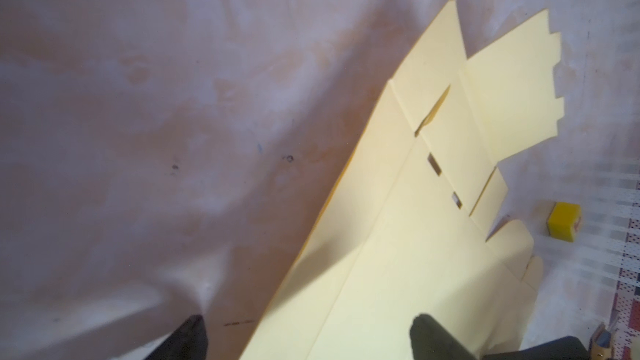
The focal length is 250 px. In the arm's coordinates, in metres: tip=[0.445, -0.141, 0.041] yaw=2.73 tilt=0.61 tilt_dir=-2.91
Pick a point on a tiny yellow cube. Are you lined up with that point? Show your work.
Tiny yellow cube: pixel (564, 218)
Going straight down, the gripper lands at: (279, 297)
Gap right in the image ≈ 0.323 m
Gap up in the image ≈ 0.002 m
Image right, in the arm's axes = (cos(yaw), sin(yaw)) = (cos(2.73), sin(2.73)) = (-0.916, 0.400)
Image up, in the arm's axes = (-sin(yaw), cos(yaw)) = (-0.400, -0.916)
Move = gap right · image right + gap up · image up = 0.323 · (-0.916, 0.400) + 0.002 · (-0.400, -0.916) = (-0.297, 0.127) m
New position = tip + move = (0.445, -0.141) + (-0.297, 0.127) = (0.148, -0.014) m
Distance to move = √((-0.297)² + 0.127²) = 0.323 m
Lined up (within 0.02 m)? 0.323 ≥ 0.02, so no
